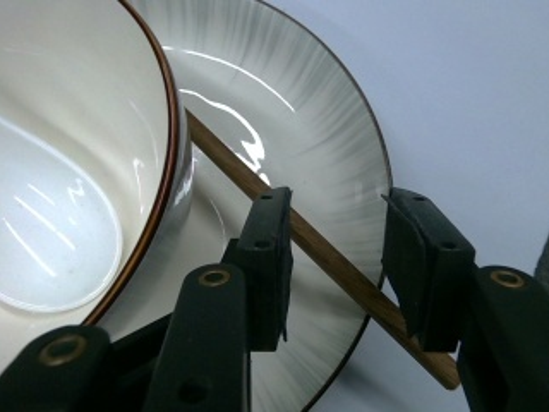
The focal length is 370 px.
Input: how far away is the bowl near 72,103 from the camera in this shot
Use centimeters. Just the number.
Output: 13.6
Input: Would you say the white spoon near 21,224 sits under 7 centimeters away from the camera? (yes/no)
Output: no
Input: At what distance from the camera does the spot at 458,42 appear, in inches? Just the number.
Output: 7.2
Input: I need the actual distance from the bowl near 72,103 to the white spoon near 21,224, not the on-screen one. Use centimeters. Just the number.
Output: 4.5
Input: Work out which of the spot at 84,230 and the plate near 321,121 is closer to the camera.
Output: spot at 84,230
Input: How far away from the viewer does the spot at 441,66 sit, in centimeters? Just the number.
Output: 17.8
